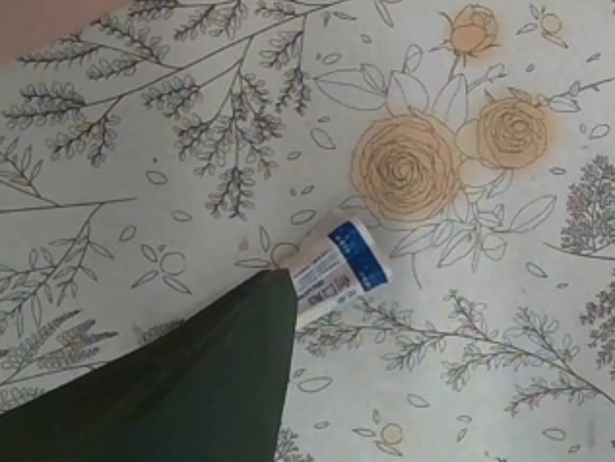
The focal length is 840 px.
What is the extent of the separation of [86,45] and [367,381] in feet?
0.485

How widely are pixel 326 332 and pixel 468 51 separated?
112mm

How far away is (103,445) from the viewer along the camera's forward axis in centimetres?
8.3

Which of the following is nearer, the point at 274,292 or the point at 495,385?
the point at 274,292

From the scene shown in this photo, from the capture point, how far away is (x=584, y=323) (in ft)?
0.965

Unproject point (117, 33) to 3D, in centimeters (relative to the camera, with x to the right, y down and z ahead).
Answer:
(-6.2, -6.7, 29.8)

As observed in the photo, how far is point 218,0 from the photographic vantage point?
0.297 meters

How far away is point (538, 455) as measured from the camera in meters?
0.294

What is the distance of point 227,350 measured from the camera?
0.383 feet

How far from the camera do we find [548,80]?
0.970ft

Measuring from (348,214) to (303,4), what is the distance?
0.247ft

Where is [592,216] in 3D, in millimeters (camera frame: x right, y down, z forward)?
(105, -5, 295)

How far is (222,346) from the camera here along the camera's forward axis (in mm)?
114

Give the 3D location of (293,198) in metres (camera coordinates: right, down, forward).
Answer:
(-0.003, -0.011, 0.296)

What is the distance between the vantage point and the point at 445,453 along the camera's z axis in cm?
29.5

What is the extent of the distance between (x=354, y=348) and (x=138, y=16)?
135mm

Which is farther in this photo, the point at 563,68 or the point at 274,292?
the point at 563,68

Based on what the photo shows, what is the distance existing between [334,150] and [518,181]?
0.067m

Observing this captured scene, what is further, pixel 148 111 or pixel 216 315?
pixel 148 111

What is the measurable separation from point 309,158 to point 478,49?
0.073 metres

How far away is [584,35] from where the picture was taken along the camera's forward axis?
0.296m
